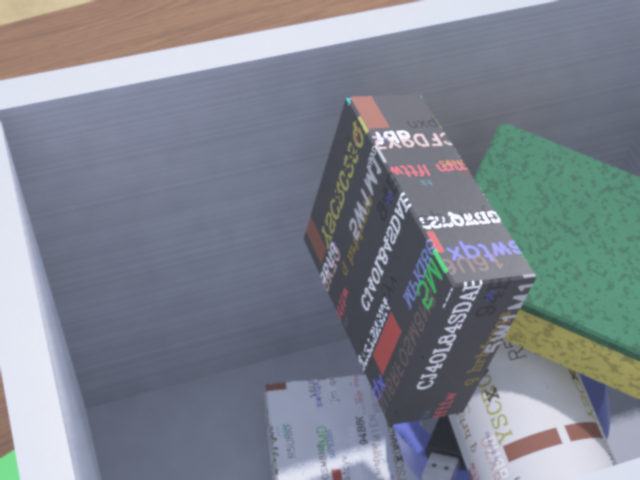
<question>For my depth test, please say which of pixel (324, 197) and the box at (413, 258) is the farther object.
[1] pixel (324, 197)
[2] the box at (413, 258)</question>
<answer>1</answer>
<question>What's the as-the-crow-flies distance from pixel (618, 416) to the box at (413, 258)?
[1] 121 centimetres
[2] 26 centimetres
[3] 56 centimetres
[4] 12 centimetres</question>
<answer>2</answer>
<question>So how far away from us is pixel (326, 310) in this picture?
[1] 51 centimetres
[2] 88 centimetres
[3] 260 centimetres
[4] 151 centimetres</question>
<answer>1</answer>
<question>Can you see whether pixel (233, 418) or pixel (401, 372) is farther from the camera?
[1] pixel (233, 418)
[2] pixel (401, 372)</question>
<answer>1</answer>
